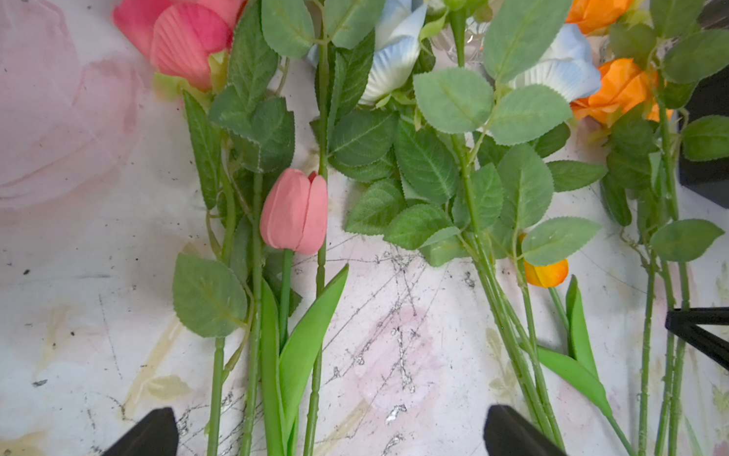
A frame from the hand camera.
What's the depth to the spot at <507, 364>?
282 mm

Tell me how far into the scene the spot at <465, 161> sits, measured from the camera.
226 mm

Would the spot at <313, 32> be farther from the viewpoint than the spot at <432, 255>?
No

Give the depth of the spot at <85, 100> relative to the camera.
160 mm

